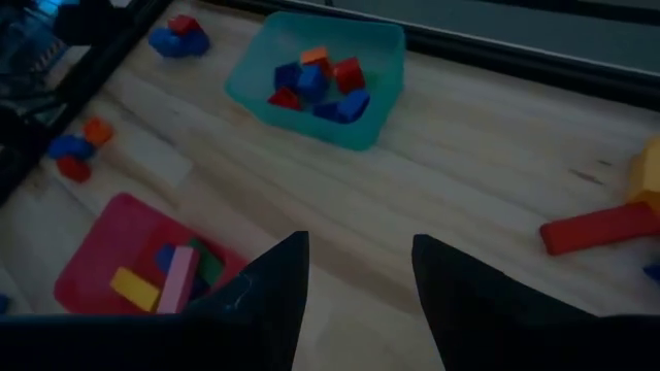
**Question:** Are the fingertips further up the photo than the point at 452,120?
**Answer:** no

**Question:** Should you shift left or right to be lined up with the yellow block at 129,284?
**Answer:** left

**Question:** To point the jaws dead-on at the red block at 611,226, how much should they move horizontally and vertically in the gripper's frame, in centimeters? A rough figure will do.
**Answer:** right by 21 cm; down by 6 cm

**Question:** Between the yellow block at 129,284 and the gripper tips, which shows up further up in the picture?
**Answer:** the gripper tips

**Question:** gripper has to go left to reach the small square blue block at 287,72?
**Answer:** yes

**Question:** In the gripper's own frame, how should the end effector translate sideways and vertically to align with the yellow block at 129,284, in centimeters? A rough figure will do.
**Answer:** left by 24 cm; down by 18 cm

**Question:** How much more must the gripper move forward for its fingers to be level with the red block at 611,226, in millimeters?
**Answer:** around 139 mm

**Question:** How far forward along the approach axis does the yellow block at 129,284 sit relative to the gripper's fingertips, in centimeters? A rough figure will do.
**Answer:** around 22 cm

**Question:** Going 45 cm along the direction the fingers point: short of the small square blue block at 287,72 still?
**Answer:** no

